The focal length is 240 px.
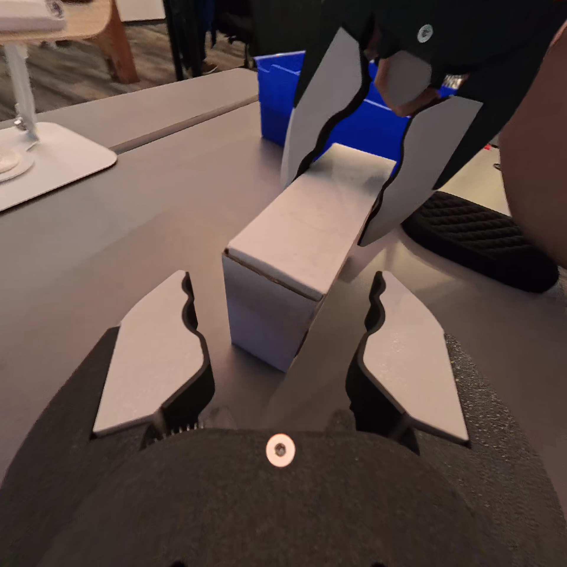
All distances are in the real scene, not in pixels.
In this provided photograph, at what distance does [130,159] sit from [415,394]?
0.413 m

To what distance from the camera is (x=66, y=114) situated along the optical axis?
38.1 centimetres

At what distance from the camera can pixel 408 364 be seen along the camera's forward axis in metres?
0.072

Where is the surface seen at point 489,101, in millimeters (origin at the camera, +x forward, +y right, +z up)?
(110, 95, 84)

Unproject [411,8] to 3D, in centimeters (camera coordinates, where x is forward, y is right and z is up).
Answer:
(10.4, 5.6, 12.0)

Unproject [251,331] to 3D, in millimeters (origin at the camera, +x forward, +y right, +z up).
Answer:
(157, -21, -32)

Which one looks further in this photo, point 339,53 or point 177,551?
point 339,53

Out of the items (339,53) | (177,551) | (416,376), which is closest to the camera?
(177,551)

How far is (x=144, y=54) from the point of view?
2908 mm

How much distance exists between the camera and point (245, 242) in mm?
113

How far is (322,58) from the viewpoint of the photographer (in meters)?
0.128

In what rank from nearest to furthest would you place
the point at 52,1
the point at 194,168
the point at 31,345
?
the point at 31,345 → the point at 52,1 → the point at 194,168

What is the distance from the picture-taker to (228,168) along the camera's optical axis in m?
0.347

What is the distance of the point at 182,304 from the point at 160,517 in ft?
0.216

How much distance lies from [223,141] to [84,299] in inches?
12.75

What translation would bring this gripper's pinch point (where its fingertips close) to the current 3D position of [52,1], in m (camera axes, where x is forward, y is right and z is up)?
(0.054, -0.191, 0.226)

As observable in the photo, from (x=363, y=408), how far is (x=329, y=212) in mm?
100

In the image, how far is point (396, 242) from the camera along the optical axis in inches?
11.69

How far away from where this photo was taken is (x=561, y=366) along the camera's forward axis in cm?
22.0

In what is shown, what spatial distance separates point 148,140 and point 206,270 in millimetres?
280

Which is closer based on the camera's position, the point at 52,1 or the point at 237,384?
the point at 237,384

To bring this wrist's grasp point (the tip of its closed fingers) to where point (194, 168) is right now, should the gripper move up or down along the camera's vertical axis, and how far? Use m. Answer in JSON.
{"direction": "up", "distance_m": 0.154}

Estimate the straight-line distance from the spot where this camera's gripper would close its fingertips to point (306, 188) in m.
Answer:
0.053

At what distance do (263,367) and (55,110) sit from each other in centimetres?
52.8

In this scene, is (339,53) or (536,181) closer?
(339,53)

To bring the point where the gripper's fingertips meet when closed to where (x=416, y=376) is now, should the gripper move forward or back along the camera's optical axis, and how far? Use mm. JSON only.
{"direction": "back", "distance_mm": 75}

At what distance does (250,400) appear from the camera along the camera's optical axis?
0.170m
